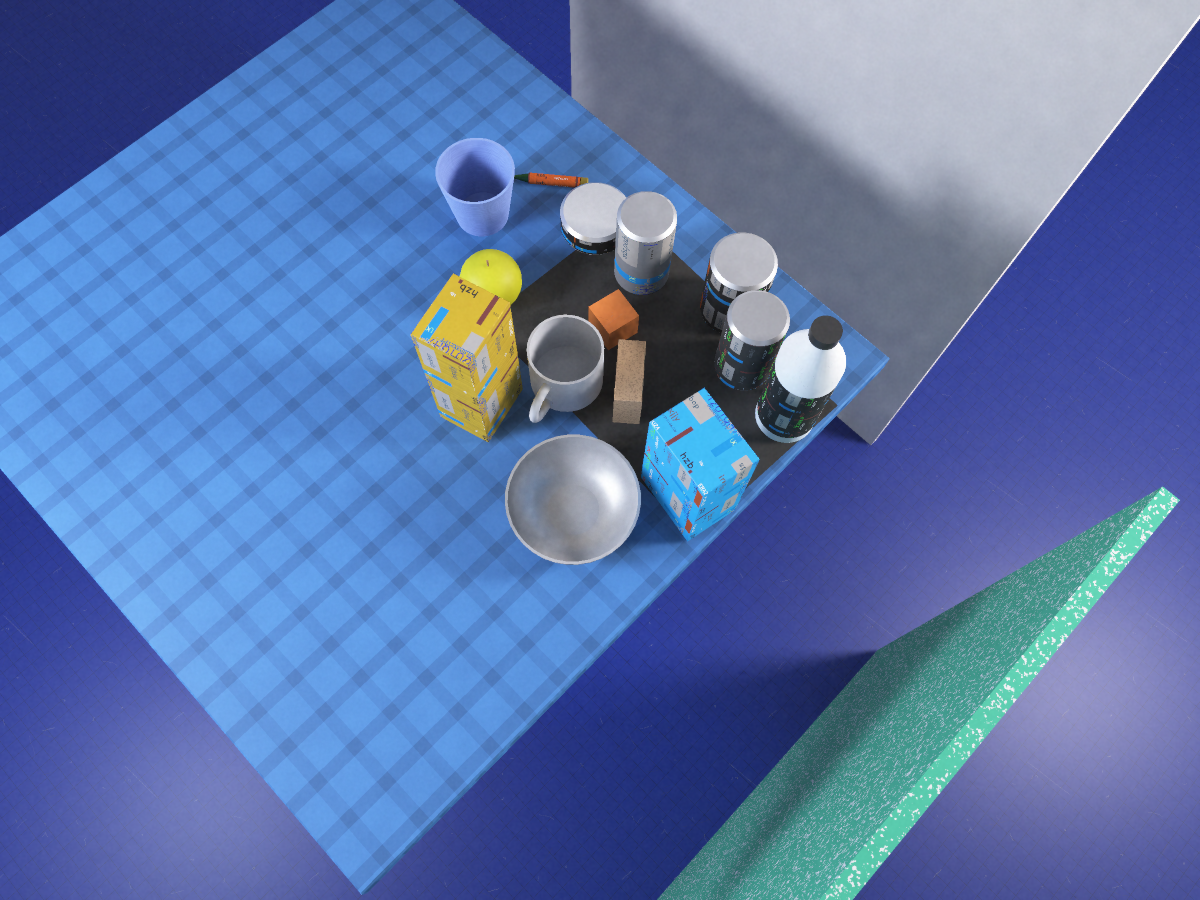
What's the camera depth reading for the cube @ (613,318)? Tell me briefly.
Relative to the camera, the cube @ (613,318) sits at a depth of 1.119 m.
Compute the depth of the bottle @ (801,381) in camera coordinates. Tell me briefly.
The bottle @ (801,381) sits 0.972 m from the camera.
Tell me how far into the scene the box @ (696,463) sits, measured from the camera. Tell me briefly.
The distance from the camera to the box @ (696,463) is 0.928 m.
